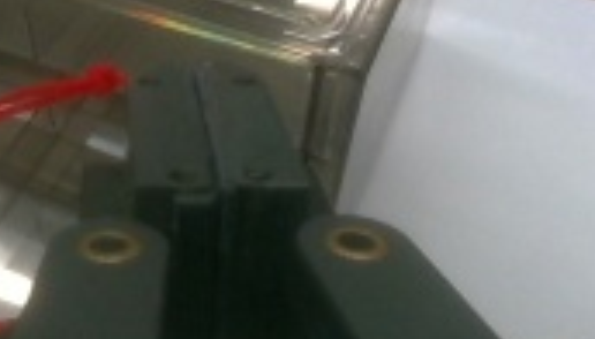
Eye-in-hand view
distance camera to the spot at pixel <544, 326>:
9.4 inches.
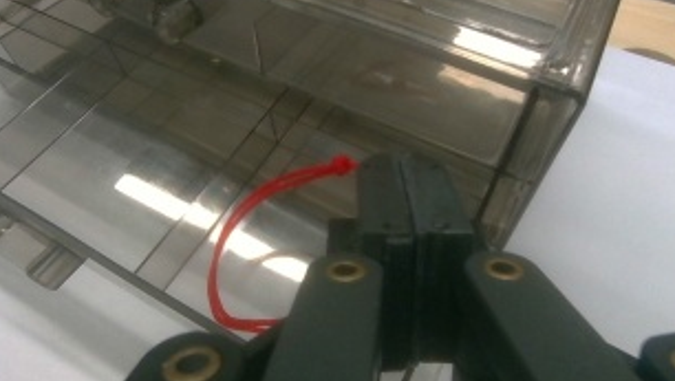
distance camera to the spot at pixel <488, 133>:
4.3 inches.
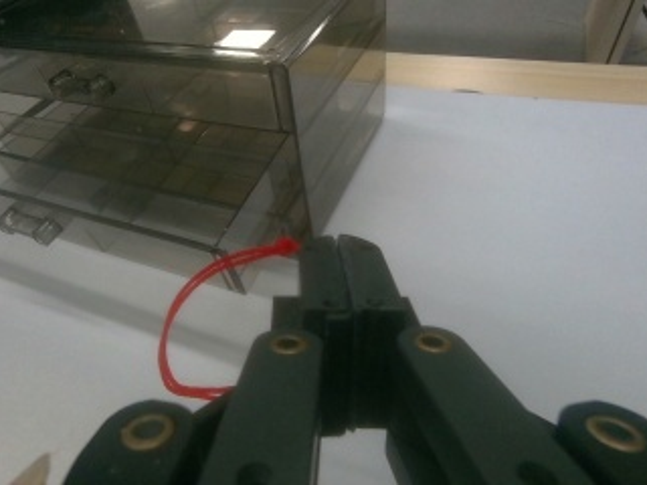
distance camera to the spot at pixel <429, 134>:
11.9 inches.
